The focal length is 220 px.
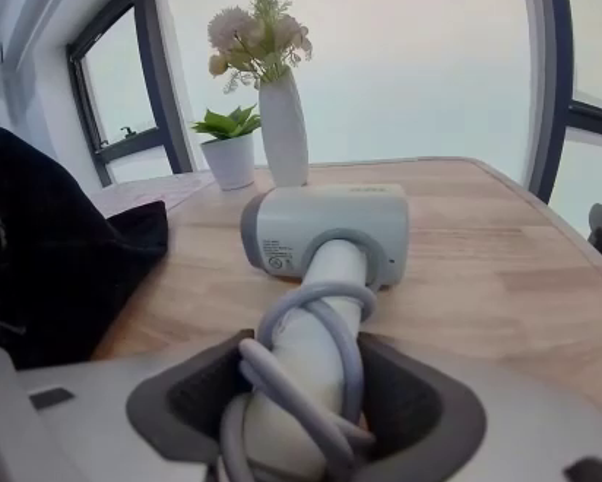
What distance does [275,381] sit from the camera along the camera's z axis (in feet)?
0.21

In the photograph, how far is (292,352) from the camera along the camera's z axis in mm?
78

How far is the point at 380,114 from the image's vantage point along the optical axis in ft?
2.46

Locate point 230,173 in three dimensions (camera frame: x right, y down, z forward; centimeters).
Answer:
(-13.7, -13.0, 40.2)

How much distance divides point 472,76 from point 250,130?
0.84 m

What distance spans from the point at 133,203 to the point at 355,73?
0.86 meters

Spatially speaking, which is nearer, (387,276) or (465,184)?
(387,276)

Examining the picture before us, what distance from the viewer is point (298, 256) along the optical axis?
5.28 inches

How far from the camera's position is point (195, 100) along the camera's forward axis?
36.61 inches

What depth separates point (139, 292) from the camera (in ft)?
0.66

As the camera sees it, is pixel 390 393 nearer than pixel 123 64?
Yes

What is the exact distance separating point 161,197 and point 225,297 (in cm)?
42.2

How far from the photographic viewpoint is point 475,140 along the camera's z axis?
67.9 cm

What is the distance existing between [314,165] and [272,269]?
0.40m

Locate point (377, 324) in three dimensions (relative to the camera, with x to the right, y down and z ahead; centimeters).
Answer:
(5.2, 5.8, 14.1)

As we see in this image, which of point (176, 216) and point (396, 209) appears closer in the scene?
point (396, 209)

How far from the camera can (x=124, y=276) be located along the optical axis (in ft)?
0.63
